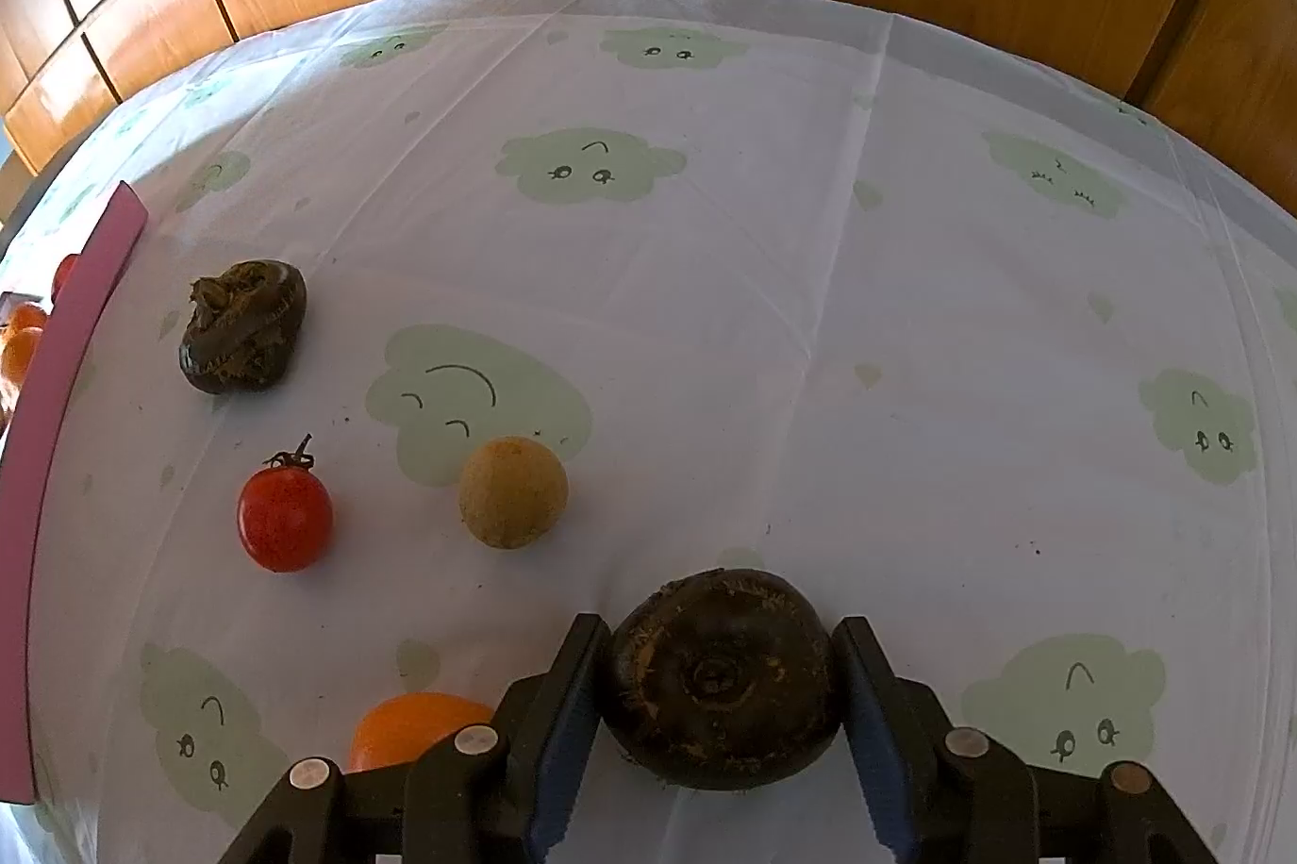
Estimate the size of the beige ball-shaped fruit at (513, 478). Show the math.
True size ≈ 2.3 cm
Endpoints: (513, 437), (513, 548)
Size in pixels = 548 - 437 = 111 px
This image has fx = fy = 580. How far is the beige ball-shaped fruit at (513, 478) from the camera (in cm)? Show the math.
Depth = focal length × true size / size in pixels = 580 × 2.3 / 111 = 12.0 cm
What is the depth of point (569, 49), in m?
0.206
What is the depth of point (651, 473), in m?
0.134
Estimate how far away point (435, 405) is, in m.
0.139
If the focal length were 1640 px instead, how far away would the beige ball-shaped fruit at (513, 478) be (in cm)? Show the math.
Depth = focal length × true size / size in pixels = 1640 × 2.3 / 111 = 34.0 cm
